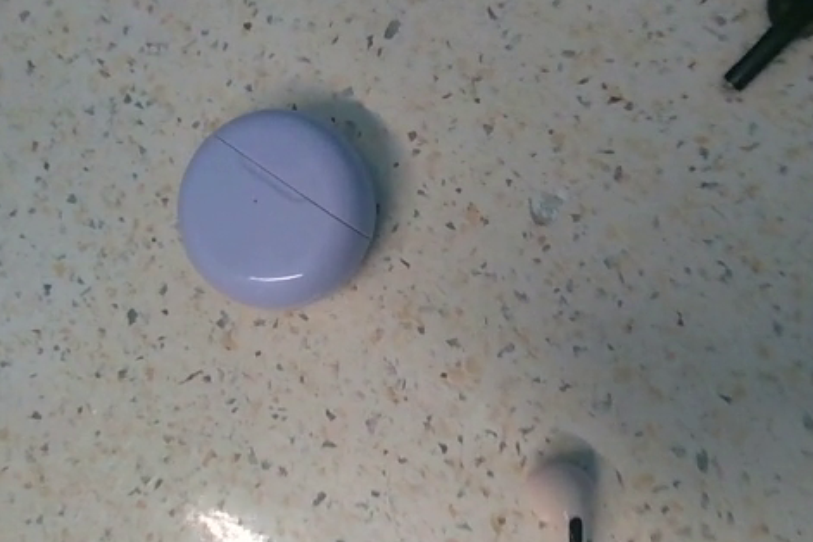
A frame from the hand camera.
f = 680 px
Which of the pale pink earbud near (563, 522) or the black earbud near (784, 12) would a right-to-left scan of the image pass over first? the black earbud
Which way should I push the black earbud near (784, 12) to get it farther from the pale pink earbud near (563, 522): left or right, from the camera's view? right
If objects were handed over in order from the top of the image to the bottom, which of the black earbud near (784, 12) or the pale pink earbud near (563, 522) would be handed over last? the pale pink earbud
If only the left half of the picture were kept, would the closed lilac round case near (278, 204) be cropped out? no
